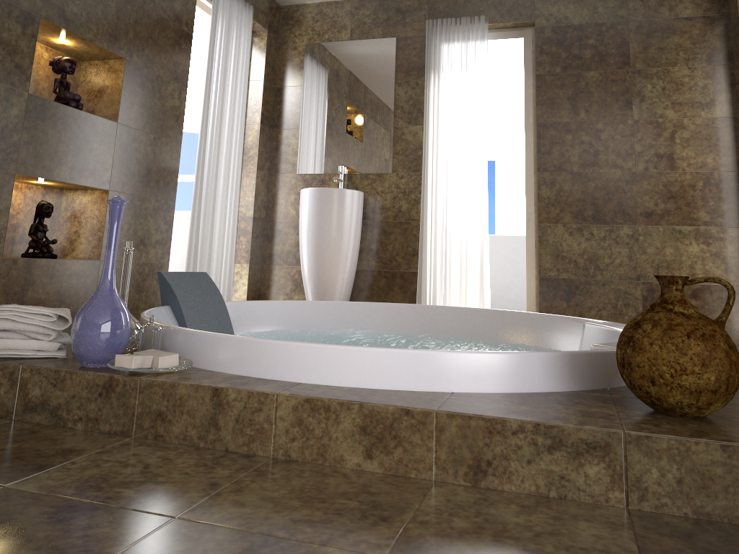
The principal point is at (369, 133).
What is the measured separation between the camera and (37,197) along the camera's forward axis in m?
3.14

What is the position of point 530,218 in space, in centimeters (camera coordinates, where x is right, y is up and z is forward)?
(113, -60, 440)

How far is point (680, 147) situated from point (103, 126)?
139 inches

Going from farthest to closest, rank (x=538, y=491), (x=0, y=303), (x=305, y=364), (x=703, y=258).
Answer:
(x=703, y=258) > (x=0, y=303) > (x=305, y=364) > (x=538, y=491)

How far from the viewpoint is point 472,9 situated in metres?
4.75

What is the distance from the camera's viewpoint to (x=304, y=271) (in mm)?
4329

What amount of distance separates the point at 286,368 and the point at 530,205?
3.28 m

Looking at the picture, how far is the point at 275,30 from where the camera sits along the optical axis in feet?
16.9

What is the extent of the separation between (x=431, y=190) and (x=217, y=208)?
150 cm

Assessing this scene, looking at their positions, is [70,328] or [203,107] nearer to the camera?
[70,328]

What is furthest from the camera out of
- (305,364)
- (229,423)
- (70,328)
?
(70,328)

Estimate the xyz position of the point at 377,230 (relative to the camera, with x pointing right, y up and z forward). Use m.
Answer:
(0.06, -0.72, 4.60)

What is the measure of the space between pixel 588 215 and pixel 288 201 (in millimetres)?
2210

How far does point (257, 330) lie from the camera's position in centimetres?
272

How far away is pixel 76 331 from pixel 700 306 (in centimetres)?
372

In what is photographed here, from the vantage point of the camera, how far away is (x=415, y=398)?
50.6 inches

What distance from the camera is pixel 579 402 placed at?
132 cm

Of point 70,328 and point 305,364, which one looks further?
point 70,328

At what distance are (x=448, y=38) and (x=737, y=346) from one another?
274 cm

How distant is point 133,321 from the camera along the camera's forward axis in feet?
5.47

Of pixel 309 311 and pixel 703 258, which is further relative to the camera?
pixel 703 258

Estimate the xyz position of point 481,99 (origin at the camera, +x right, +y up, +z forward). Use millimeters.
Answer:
(816, 245, 4538)

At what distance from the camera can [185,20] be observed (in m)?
3.92
